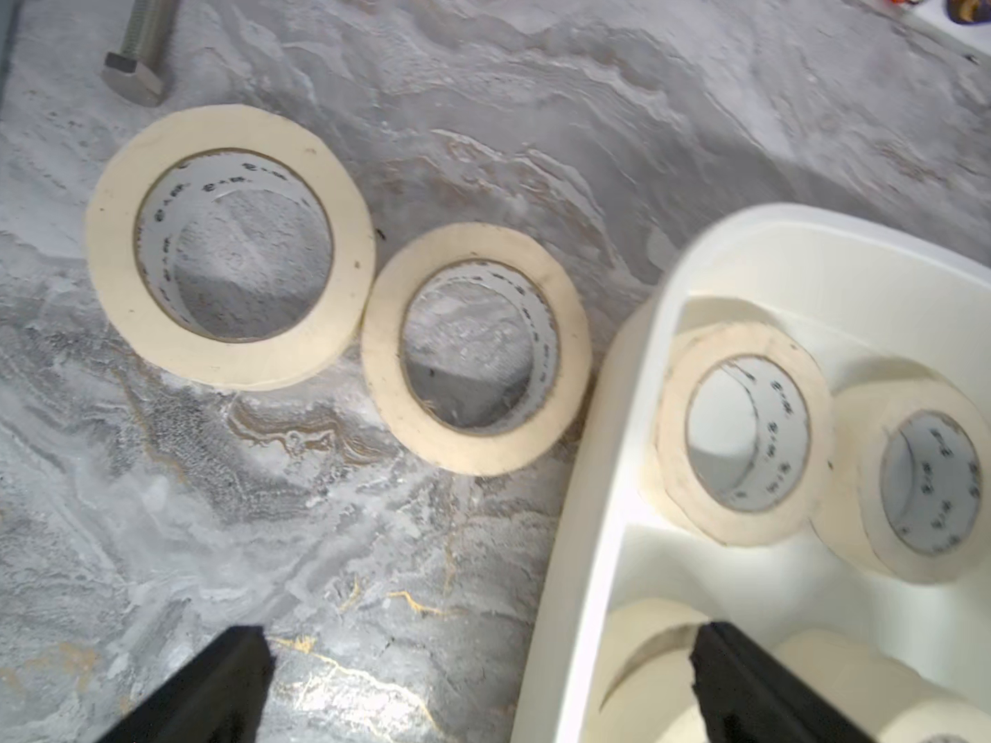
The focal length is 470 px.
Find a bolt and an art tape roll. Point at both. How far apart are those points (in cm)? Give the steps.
Bolt: pixel (133, 79), depth ≈ 21.1 cm
Art tape roll: pixel (211, 151), depth ≈ 20.3 cm
Offset across the image ≈ 5.4 cm
Depth offset = 21.1 - 20.3 = 0.8 cm
Total distance = sqrt(offset across the image^2 + depth offset^2) = sqrt(5.4^2 + 0.8^2) = 5.5 cm
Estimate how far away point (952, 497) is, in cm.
29.9
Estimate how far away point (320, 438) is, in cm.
23.9
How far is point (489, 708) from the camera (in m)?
0.252
